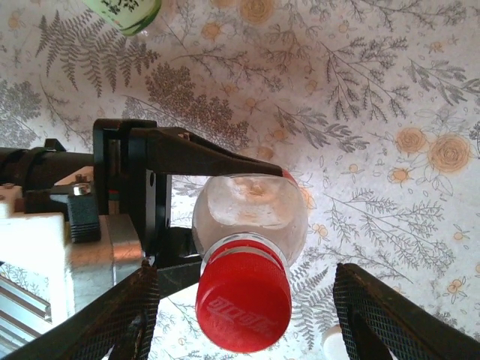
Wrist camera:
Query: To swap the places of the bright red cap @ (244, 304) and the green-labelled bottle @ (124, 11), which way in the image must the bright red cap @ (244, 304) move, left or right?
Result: Left.
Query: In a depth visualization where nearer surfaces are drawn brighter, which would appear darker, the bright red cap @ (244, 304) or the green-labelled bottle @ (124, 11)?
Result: The green-labelled bottle.
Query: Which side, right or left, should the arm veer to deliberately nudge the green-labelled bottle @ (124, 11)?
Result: Left.
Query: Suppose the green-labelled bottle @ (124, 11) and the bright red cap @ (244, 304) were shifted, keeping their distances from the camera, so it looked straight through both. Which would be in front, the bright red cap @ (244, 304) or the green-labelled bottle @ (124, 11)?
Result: The bright red cap.
